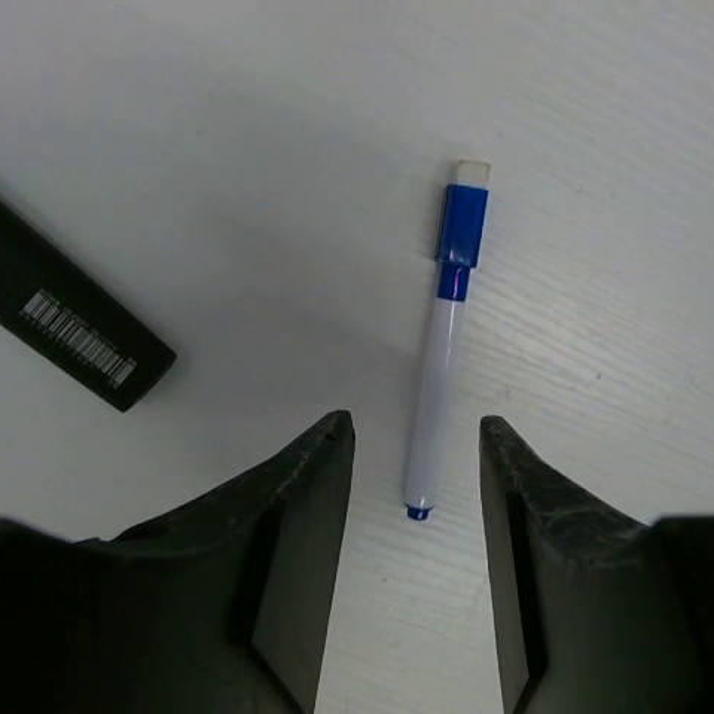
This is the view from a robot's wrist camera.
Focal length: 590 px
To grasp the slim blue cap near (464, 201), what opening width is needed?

I'd estimate 1.2 cm.

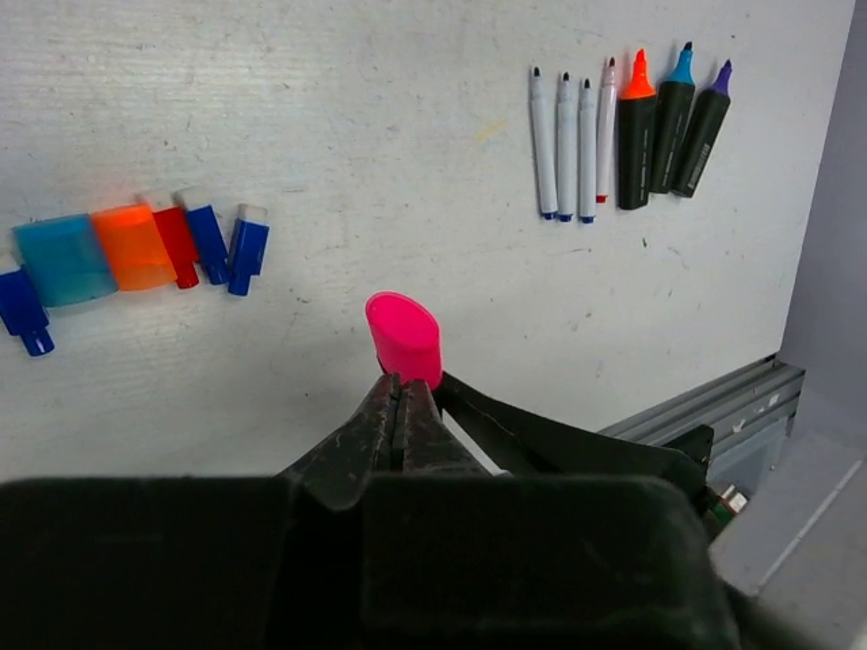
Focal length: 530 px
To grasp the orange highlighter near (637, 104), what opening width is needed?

I'd estimate 2.4 cm.

